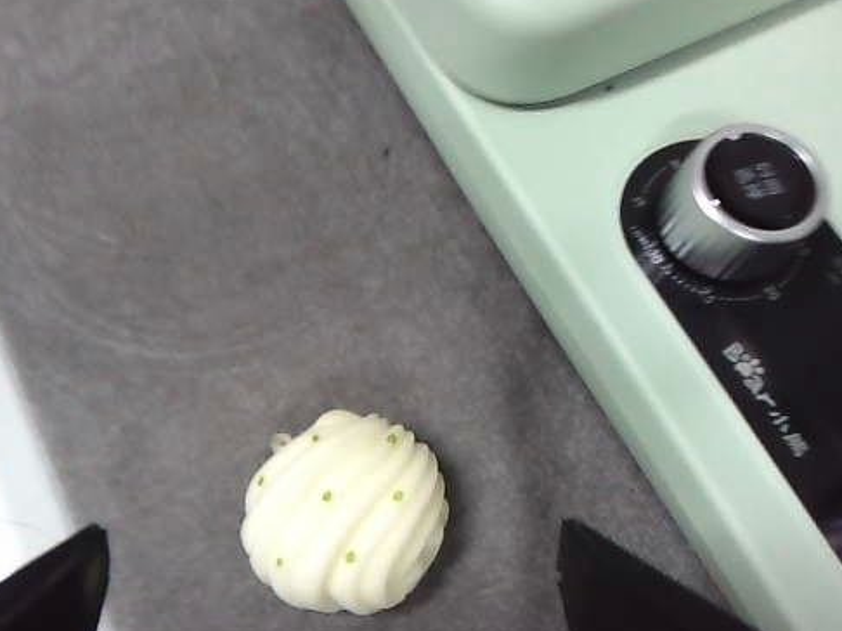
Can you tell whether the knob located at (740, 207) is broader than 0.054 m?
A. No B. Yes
A. No
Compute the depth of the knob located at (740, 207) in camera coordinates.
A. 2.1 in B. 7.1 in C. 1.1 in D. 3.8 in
B. 7.1 in
